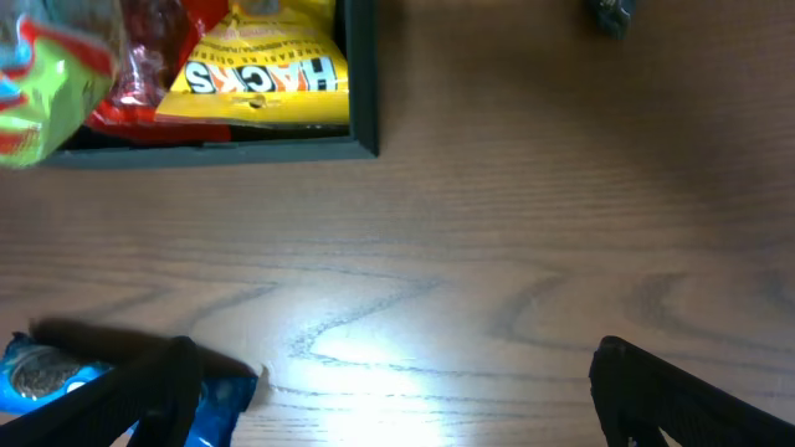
Find the left/right offset of the red packet seen at <157, 56> relative to the tips of the gripper. Report lengths in mm. Count right as positive. -141
Calculate the end-effector-frame translation, excluding approach, that aligns the gripper with the yellow packet seen at <268, 75>. Report lengths in mm. Use signs: + is right and up. -71, 53
How far must the jaws travel forward to reach the level of the yellow packet seen at <268, 75>? Report lengths in mm. 165
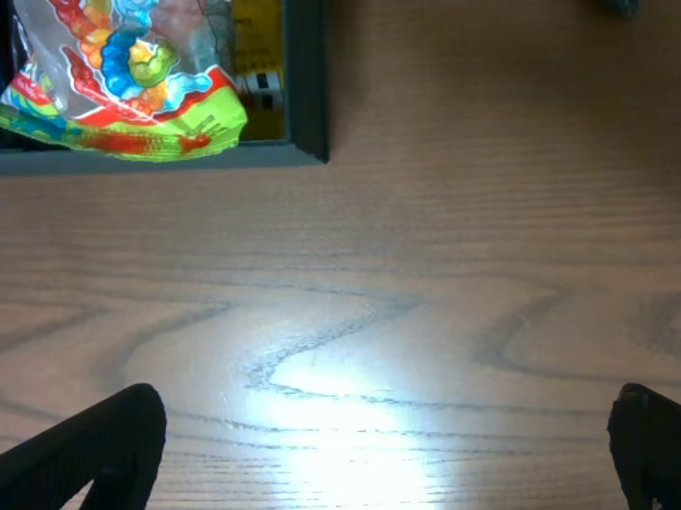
Find the left/right offset of the soft white glare seen at <348, 390> relative to the tips of the gripper. Report lengths in mm. Positive means right. -23
How far must the jaws travel forward to reach the level of the soft white glare seen at <348, 390>? Report lengths in mm. 147
